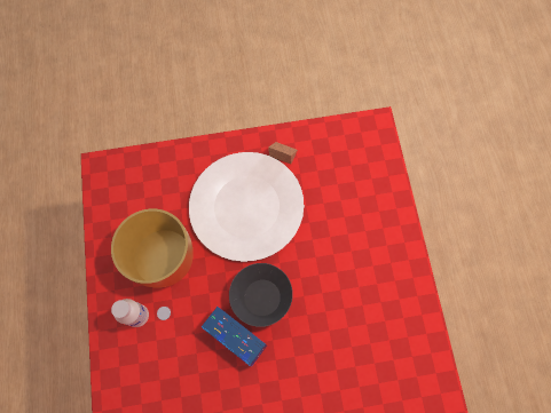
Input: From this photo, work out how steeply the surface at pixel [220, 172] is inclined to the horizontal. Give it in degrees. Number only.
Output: 11
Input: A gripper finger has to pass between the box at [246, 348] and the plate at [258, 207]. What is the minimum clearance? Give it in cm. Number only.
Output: 10
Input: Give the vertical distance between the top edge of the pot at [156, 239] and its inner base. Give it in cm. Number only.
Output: 10
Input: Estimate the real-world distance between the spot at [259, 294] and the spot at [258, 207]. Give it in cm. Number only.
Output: 18
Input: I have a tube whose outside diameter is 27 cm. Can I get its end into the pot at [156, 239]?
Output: No.
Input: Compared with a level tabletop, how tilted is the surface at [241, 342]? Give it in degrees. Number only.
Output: 0
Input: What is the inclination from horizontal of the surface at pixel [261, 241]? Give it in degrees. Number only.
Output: 15
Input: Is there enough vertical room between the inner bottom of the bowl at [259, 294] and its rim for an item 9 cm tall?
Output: No.
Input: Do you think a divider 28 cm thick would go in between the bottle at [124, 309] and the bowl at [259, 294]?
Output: No.
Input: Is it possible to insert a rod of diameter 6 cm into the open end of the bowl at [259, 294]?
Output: Yes.
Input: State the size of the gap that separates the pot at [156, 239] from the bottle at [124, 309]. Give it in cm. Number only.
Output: 3
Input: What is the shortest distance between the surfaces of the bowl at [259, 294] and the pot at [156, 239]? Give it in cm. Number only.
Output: 9
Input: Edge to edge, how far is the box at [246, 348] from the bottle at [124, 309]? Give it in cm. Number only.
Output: 11
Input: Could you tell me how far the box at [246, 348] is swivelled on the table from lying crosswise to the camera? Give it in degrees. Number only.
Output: 37
